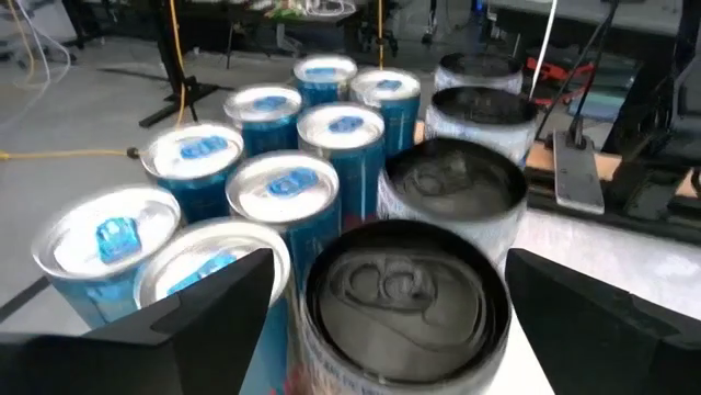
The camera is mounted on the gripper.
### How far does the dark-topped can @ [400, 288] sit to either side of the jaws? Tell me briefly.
0.002 m to the right.

